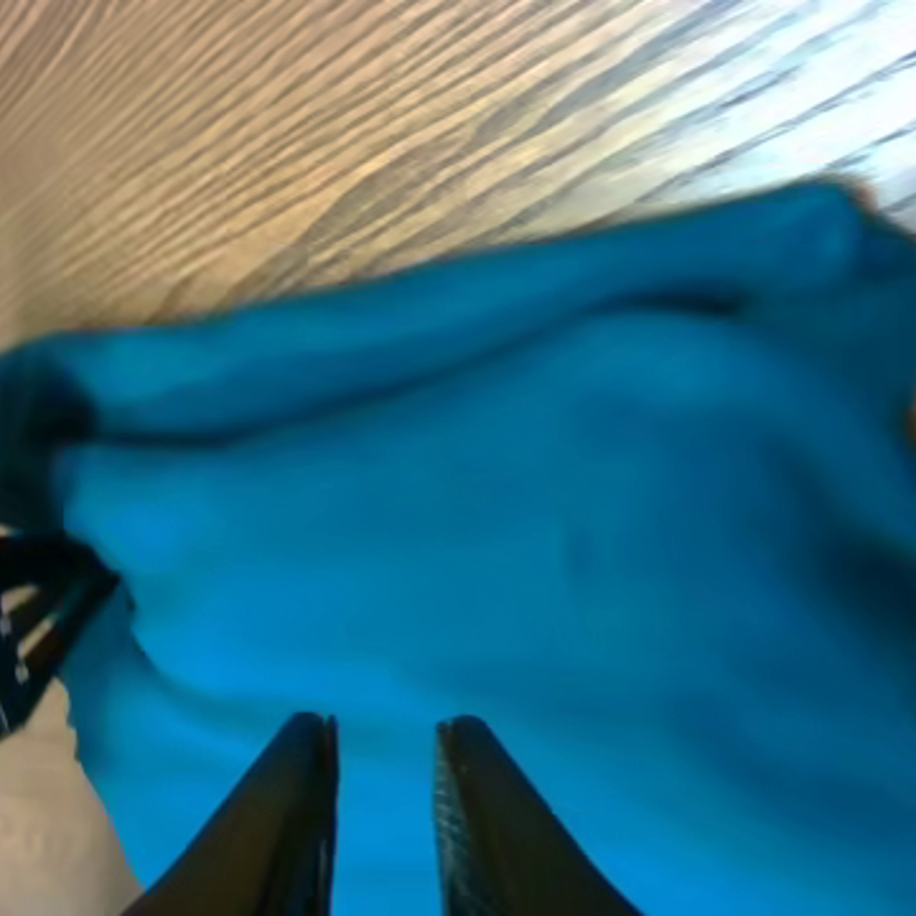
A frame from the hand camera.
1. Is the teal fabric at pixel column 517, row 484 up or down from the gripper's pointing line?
Down.
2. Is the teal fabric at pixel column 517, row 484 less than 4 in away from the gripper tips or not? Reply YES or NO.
NO.
